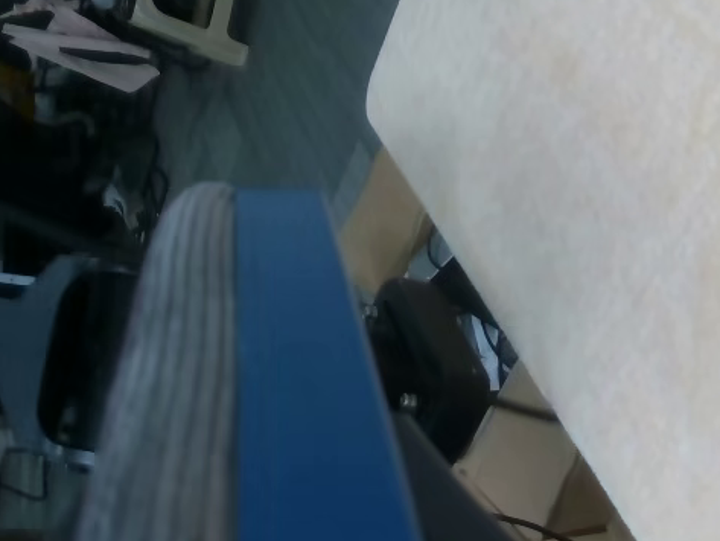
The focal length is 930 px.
| the point at x=685, y=2 distance to camera | 0.4 meters |
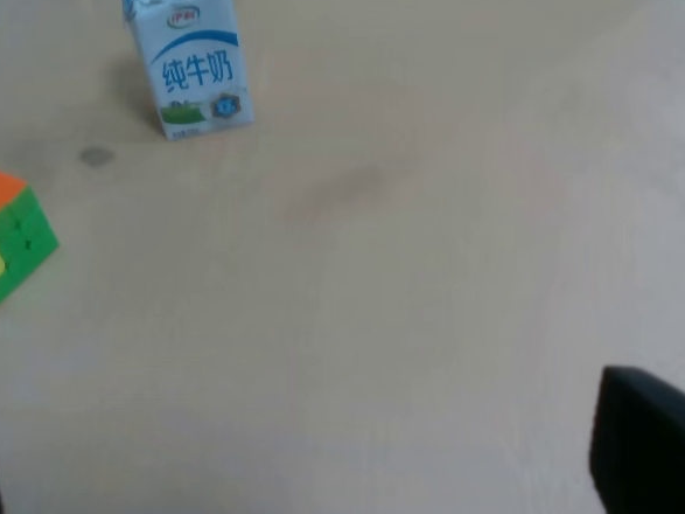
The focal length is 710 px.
| the point at x=58, y=321 distance to camera | 0.4 meters |
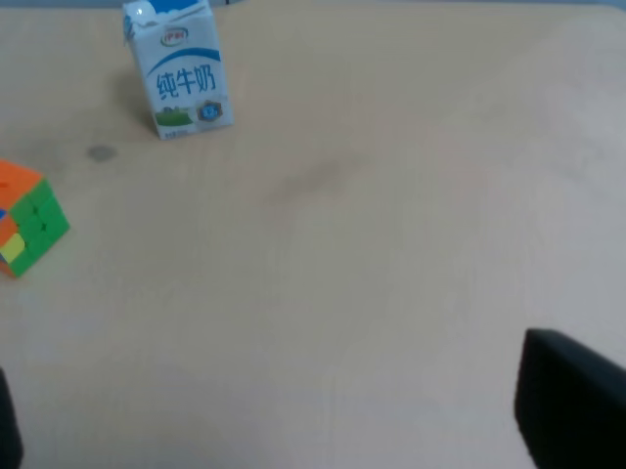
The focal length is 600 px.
| the point at x=84, y=49 distance to camera | 0.6 meters |
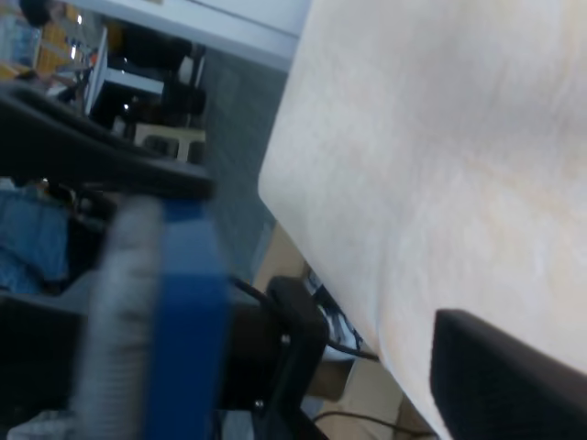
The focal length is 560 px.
| the point at x=570, y=48 distance to camera | 0.3 meters |
